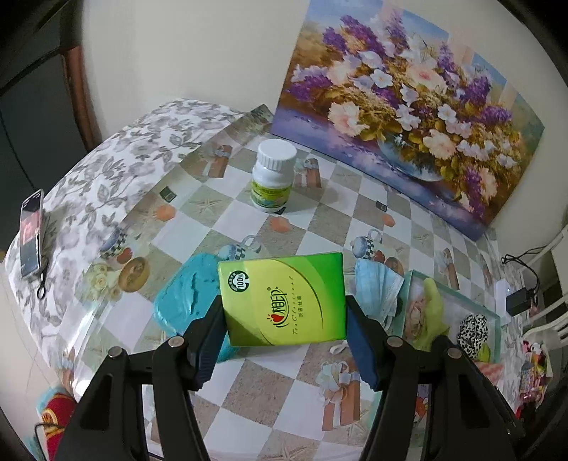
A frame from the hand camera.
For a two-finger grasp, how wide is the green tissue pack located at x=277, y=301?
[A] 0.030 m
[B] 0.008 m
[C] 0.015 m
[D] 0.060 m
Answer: D
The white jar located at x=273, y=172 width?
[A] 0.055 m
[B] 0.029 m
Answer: A
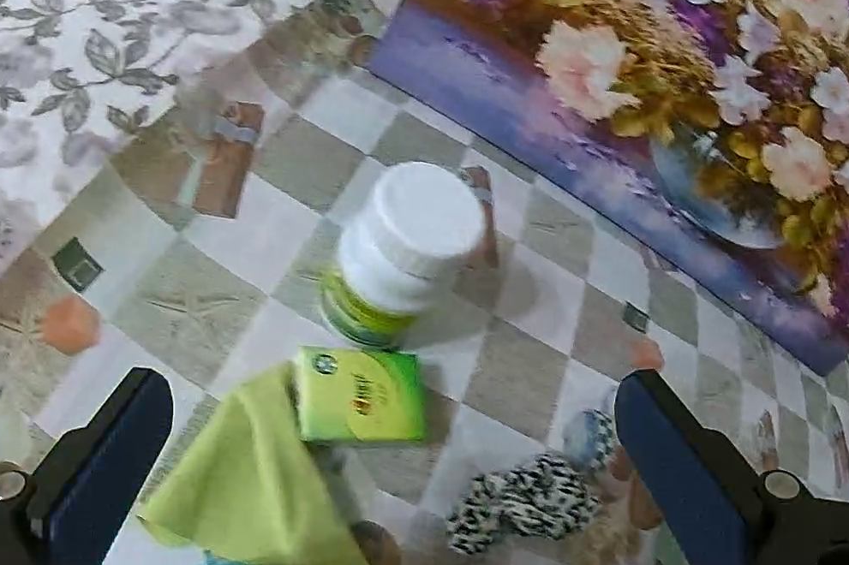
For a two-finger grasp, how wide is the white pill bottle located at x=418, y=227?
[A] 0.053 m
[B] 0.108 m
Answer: A
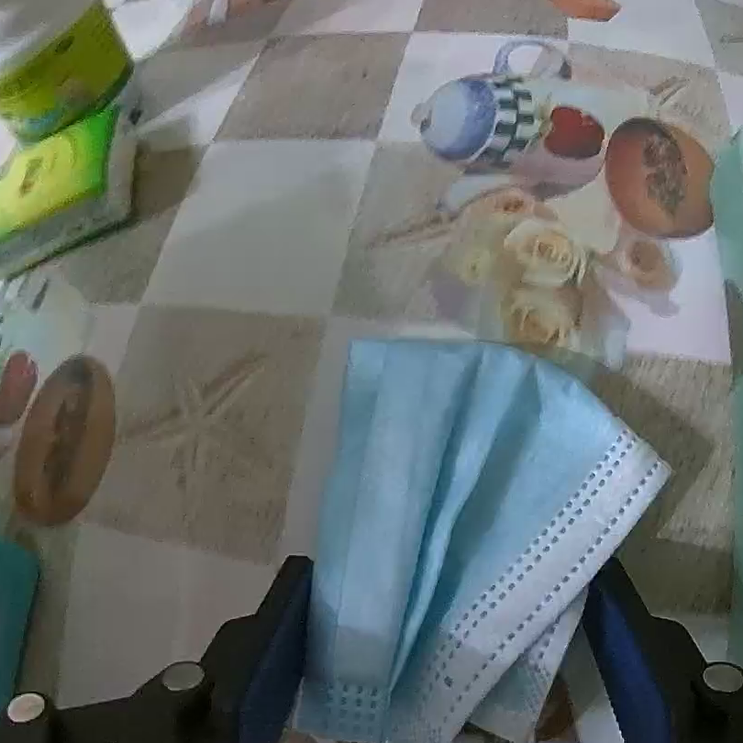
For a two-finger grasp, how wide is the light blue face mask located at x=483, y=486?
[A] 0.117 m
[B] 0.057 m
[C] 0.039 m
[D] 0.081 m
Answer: B
